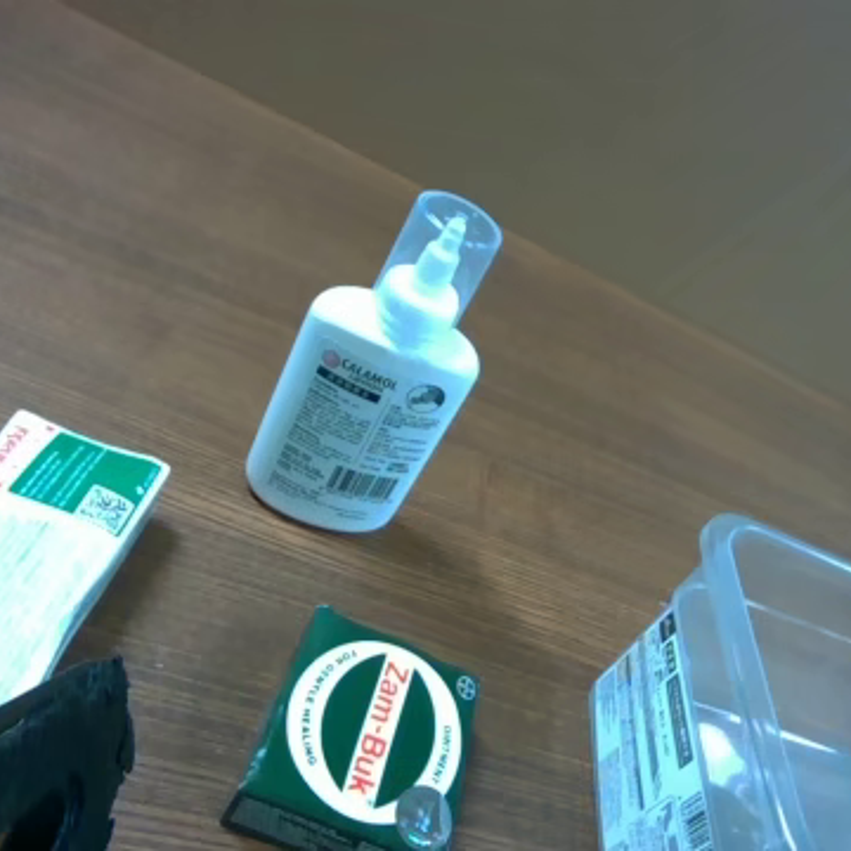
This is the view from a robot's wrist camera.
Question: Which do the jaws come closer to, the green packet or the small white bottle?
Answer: The green packet

